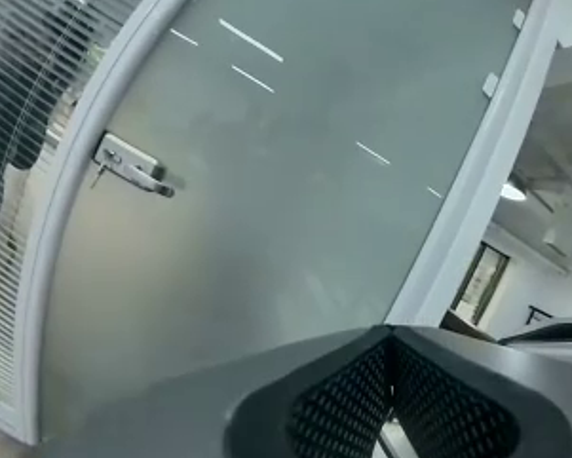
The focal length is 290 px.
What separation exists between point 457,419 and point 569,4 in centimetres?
154.2

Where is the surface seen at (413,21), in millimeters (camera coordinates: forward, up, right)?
(622, 588, 319)

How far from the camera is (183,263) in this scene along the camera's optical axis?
73.1 centimetres

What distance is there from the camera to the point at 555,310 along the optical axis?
4226mm

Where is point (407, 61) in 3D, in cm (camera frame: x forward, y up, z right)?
(65.1, 46.3, 30.8)

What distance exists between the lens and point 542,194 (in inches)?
114.44

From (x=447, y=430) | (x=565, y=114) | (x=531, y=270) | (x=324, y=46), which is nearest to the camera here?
(x=447, y=430)

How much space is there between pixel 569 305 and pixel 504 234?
2203mm

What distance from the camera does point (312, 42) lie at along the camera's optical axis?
2.066 feet

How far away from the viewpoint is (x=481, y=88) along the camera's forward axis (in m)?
0.680

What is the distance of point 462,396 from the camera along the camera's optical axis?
0.060m

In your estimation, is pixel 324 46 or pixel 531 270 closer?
pixel 324 46

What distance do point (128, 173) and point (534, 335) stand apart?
77.4cm

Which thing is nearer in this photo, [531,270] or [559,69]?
[559,69]

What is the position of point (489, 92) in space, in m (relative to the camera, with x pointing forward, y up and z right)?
(0.680, 0.438, 0.621)

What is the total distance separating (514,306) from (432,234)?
6.387 meters

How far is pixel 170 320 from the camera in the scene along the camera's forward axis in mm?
762

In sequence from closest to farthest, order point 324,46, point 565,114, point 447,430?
point 447,430, point 324,46, point 565,114

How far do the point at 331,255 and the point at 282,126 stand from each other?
35.4 centimetres

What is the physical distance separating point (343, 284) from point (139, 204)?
1.784 feet

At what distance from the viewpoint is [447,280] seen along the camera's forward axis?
763 millimetres

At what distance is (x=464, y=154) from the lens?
0.727 m

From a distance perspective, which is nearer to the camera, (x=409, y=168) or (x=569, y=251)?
(x=409, y=168)
